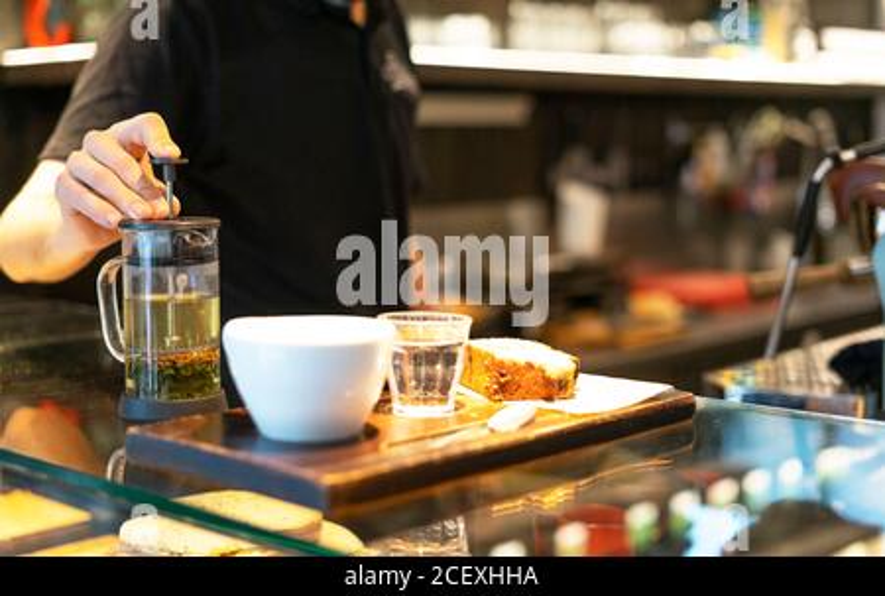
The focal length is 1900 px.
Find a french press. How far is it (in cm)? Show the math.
Pixel: (166, 317)
Edge pixels: (168, 183), (168, 417)
Size in the image = 417 - 183 = 234 px
Actual size ≈ 17.6 cm
Distance = focal length · actual size / size in the image = 1900 · 17.6 / 234 = 142.9 cm
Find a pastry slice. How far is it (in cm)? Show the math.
Pixel: (518, 370)
Edge pixels: (465, 364), (577, 376)
Size in the image = √((577 - 465)² + (376 - 364)²) = 113 px
Actual size ≈ 8.4 cm
Distance = focal length · actual size / size in the image = 1900 · 8.4 / 113 = 141.2 cm
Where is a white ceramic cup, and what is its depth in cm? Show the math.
Pixel: (309, 372)
Edge pixels: (231, 370), (386, 374)
Size in the image = √((386 - 231)² + (374 - 370)²) = 155 px
Actual size ≈ 10.3 cm
Distance = focal length · actual size / size in the image = 1900 · 10.3 / 155 = 126.3 cm
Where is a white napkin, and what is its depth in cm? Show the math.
Pixel: (602, 394)
Edge pixels: (520, 402), (671, 386)
Size in the image = √((671 - 520)² + (402 - 386)²) = 152 px
Actual size ≈ 11.6 cm
Distance = focal length · actual size / size in the image = 1900 · 11.6 / 152 = 145.0 cm
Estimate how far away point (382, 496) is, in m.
1.217
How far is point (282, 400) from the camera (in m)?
1.261
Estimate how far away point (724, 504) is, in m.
1.259
